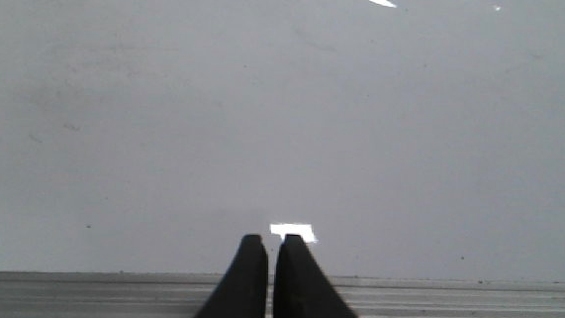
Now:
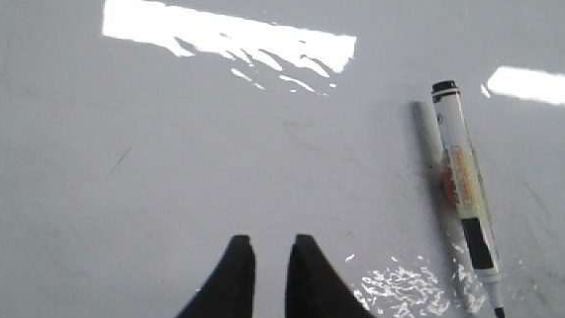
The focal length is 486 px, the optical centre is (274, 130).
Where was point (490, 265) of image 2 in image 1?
out of view
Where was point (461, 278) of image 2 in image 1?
out of view
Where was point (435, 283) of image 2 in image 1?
out of view
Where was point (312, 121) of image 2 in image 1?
out of view
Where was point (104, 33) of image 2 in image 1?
out of view
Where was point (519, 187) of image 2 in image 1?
out of view
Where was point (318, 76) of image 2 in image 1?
out of view
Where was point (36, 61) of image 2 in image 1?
out of view
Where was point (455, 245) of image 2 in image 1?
out of view
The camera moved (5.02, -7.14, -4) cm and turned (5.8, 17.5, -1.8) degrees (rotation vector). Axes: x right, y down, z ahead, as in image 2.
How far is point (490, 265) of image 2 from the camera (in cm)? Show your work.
In image 1: out of view, so can't triangulate
Depth ≈ 27.5 cm
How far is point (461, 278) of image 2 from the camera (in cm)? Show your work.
In image 1: out of view, so can't triangulate
Depth ≈ 29.5 cm
